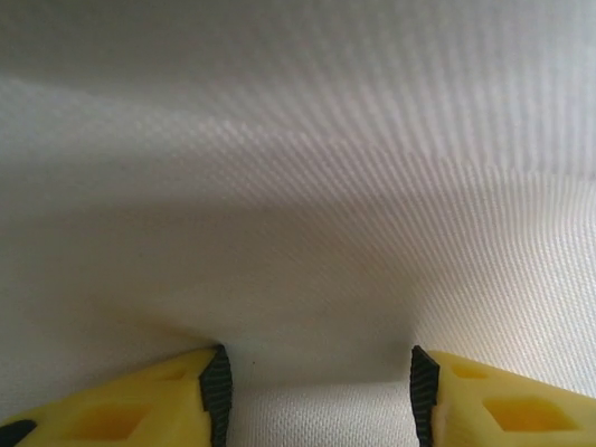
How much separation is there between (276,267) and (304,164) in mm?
21

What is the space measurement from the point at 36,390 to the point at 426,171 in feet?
0.296

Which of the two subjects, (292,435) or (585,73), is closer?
(585,73)

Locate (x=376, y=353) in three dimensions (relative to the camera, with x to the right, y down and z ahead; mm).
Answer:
(17, 28, 96)

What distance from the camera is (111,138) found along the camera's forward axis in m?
0.073

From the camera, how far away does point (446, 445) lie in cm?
7.1

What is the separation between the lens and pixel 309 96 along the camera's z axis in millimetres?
72

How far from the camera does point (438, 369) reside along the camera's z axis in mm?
78

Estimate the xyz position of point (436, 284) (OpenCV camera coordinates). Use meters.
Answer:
(0.028, 0.012, 0.090)

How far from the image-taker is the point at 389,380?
0.326 feet

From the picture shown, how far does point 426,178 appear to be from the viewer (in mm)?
79

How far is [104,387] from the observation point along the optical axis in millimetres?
76

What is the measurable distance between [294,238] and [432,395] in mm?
37

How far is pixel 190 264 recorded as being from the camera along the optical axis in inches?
3.29

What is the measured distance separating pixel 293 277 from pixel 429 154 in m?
0.035

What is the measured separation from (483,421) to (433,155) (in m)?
0.043

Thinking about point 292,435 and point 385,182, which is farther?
point 292,435

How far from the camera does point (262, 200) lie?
0.258 ft

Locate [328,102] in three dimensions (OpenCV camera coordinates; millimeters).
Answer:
(5, -20, 73)

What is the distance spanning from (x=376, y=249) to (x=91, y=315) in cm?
5.7

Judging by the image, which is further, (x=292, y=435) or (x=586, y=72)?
(x=292, y=435)
